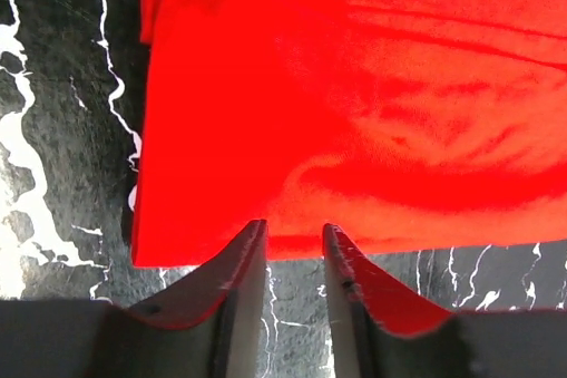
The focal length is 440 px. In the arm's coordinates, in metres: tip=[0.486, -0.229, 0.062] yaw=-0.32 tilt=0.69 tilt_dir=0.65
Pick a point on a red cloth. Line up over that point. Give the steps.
Red cloth: at (413, 76)
Where the gripper would land: (251, 190)
Gap right in the image ≈ 0.078 m
Gap up in the image ≈ 0.047 m
Image right, in the arm's axes = (cos(yaw), sin(yaw)) = (cos(-0.32), sin(-0.32)) = (0.949, -0.315)
Image up, in the arm's axes = (-sin(yaw), cos(yaw)) = (0.315, 0.949)
Move = gap right × image right + gap up × image up = 0.078 × (0.949, -0.315) + 0.047 × (0.315, 0.949) = (0.089, 0.020) m
New position = tip + move = (0.486, -0.229) + (0.089, 0.020) = (0.575, -0.209) m
Distance to move = √(0.089² + 0.020²) = 0.091 m
Lined up already (within 0.02 m)? 0.091 ≥ 0.02, so no
